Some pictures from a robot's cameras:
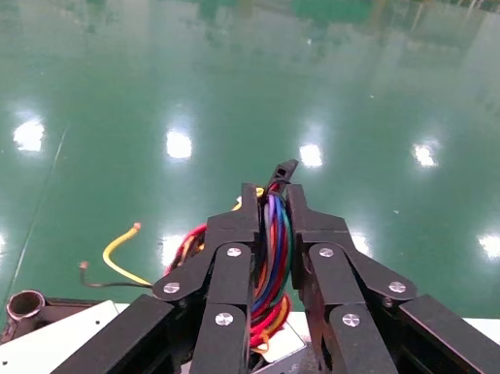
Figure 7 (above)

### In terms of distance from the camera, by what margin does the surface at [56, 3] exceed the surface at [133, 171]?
4.5 feet.

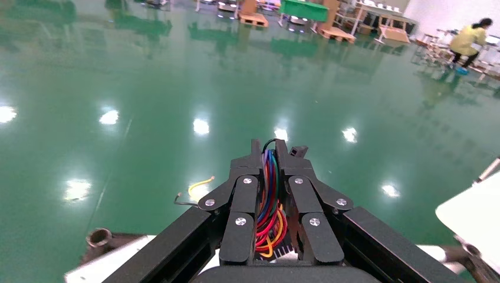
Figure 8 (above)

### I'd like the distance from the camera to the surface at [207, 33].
14.2 feet.

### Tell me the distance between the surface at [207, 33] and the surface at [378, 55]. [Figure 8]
12.1 feet.

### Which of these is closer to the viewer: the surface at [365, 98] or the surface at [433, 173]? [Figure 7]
The surface at [433, 173].

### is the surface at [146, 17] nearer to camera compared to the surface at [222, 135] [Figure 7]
No.

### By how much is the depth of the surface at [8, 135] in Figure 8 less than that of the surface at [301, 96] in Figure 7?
3.7 feet.

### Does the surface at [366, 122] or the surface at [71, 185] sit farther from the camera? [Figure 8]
The surface at [366, 122].

